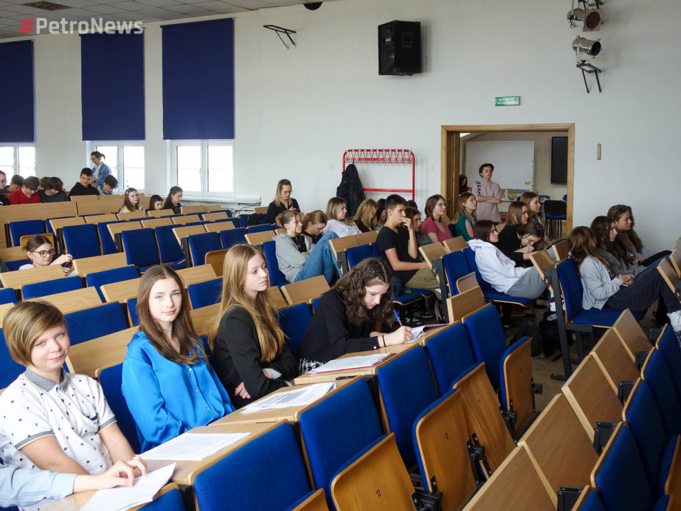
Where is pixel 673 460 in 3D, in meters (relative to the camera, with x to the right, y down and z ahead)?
(1.23, 0.76, 2.21)

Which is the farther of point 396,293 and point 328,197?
point 328,197

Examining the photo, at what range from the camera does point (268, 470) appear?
5.66 feet

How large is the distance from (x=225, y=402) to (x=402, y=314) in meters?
3.32

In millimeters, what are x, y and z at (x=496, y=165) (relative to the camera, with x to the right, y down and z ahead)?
(3379, -1952, 12961)

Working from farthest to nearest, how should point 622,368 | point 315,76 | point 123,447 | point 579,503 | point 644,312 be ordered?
point 315,76 → point 644,312 → point 622,368 → point 123,447 → point 579,503

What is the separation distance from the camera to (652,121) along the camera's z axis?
7.73m

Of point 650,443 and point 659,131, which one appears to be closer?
point 650,443

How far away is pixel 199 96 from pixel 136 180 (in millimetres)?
2509

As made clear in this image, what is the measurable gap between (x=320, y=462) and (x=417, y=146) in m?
7.99

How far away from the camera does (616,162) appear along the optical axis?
8008 mm

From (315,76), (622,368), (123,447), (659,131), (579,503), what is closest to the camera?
(579,503)

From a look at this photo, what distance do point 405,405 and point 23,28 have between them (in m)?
13.5

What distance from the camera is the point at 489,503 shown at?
4.93 feet

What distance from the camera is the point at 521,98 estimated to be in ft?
27.8

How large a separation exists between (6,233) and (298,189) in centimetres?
496

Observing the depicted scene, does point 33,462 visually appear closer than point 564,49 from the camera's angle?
Yes

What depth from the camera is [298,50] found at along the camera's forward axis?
10.3 meters

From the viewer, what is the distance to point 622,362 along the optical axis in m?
2.92

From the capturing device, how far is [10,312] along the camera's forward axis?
1990 mm

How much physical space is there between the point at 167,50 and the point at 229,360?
33.8 feet

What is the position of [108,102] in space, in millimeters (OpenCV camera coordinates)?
(-4845, -3181, 12469)

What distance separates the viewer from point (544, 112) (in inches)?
329
